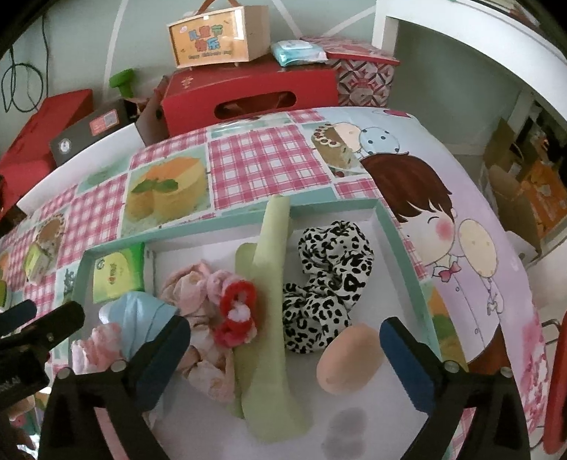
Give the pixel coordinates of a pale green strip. x=269, y=322
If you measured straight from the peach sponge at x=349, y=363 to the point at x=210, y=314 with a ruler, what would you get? 9.1 cm
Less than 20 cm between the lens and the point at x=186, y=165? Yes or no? No
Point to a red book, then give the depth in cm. No red book in view, so I can't say.
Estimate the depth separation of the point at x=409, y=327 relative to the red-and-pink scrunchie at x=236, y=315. 2.8 cm
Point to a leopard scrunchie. x=327, y=282
